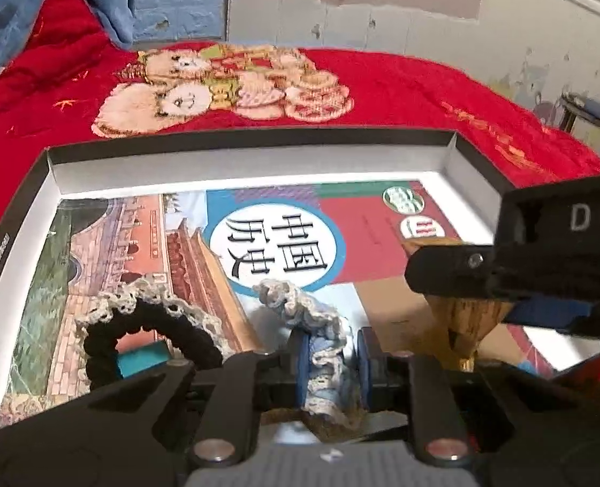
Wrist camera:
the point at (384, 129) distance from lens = 0.288 meters
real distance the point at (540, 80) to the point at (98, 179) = 1.403 meters
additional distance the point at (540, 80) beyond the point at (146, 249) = 0.903 meters
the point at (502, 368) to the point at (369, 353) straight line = 0.039 meters
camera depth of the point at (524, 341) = 0.179 meters
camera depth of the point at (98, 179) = 0.250 meters
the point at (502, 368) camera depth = 0.085 meters
